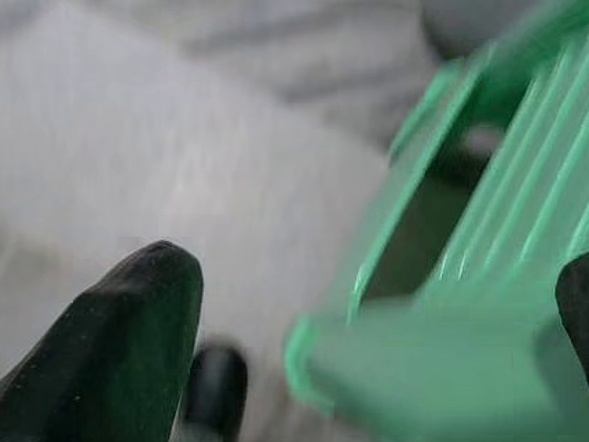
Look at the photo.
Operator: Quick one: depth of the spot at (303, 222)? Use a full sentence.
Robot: The spot at (303, 222) is at a depth of 0.693 m.
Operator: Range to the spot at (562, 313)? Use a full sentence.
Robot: The spot at (562, 313) has a depth from the camera of 0.102 m.
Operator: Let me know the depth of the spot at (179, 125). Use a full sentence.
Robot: The spot at (179, 125) lies at roughly 0.705 m from the camera.
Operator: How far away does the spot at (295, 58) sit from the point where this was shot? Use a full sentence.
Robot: Seen from the camera, the spot at (295, 58) lies at a depth of 0.724 m.
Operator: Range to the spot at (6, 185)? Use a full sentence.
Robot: Looking through the camera, the spot at (6, 185) is about 0.687 m away.
